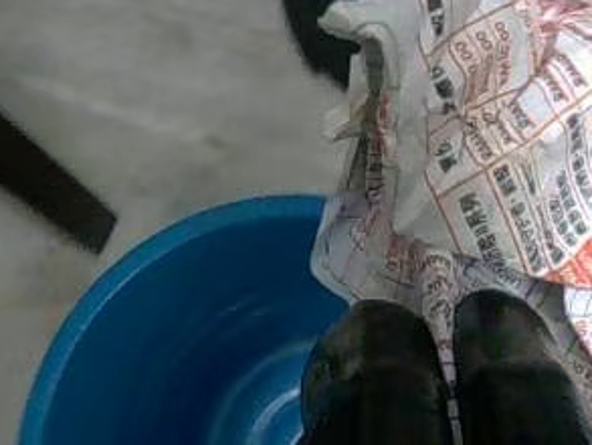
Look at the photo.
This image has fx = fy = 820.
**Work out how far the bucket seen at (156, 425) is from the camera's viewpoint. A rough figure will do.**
The camera depth at the bucket seen at (156, 425) is 53 centimeters.

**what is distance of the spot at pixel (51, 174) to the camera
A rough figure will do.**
In camera coordinates, the spot at pixel (51, 174) has a depth of 59 centimeters.

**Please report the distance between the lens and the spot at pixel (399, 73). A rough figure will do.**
The spot at pixel (399, 73) sits 12 centimeters from the camera.

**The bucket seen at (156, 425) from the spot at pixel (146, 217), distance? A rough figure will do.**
The estimated distance from the spot at pixel (146, 217) to the bucket seen at (156, 425) is 22 centimeters.

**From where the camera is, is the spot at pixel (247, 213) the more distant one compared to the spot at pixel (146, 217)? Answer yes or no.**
No

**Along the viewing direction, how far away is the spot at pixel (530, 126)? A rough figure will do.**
Seen from the camera, the spot at pixel (530, 126) lies at a depth of 11 centimeters.

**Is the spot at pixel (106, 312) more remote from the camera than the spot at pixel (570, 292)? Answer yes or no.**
Yes

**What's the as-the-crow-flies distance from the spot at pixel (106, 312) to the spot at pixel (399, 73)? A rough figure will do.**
Taking depth into account, the spot at pixel (106, 312) and the spot at pixel (399, 73) are 31 centimeters apart.

